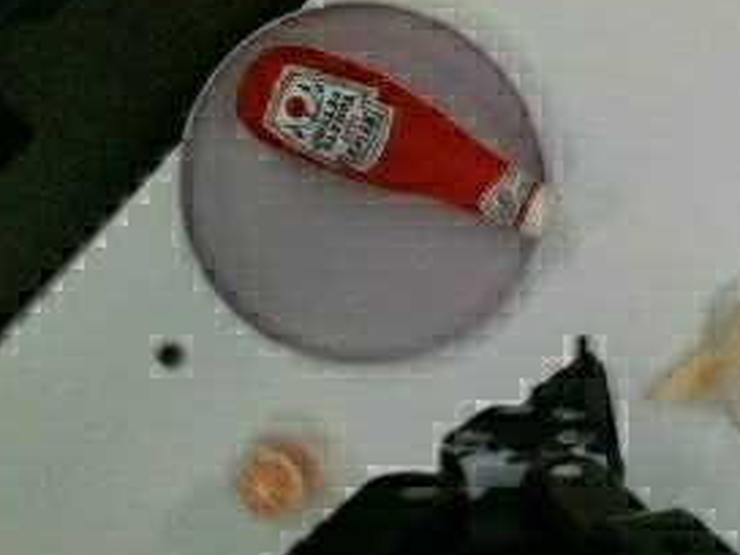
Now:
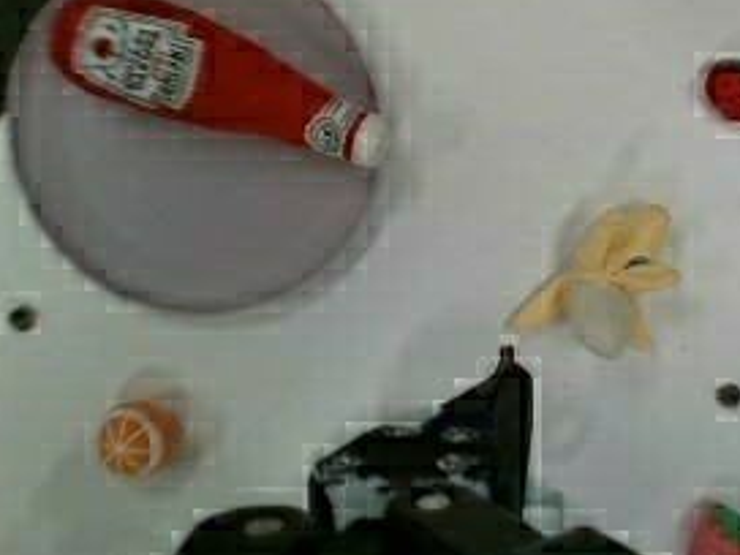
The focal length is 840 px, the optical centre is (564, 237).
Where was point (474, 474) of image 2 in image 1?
on the gripper
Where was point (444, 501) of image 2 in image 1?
on the gripper
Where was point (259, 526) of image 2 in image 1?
on the gripper
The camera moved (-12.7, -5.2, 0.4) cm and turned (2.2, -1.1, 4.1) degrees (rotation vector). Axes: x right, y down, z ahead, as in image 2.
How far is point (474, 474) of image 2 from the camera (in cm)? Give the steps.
Same point in image 1: it moves with the camera, so can't triangulate
Depth ≈ 11.2 cm
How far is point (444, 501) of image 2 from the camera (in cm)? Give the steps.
Same point in image 1: it moves with the camera, so can't triangulate
Depth ≈ 10.2 cm
